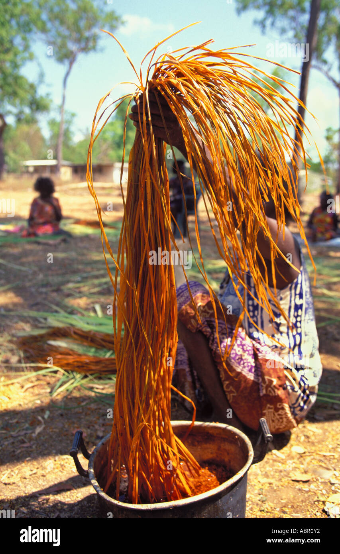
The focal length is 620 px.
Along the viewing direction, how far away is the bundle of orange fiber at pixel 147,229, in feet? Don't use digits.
Four feet
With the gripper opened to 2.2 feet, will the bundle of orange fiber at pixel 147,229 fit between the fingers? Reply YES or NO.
YES
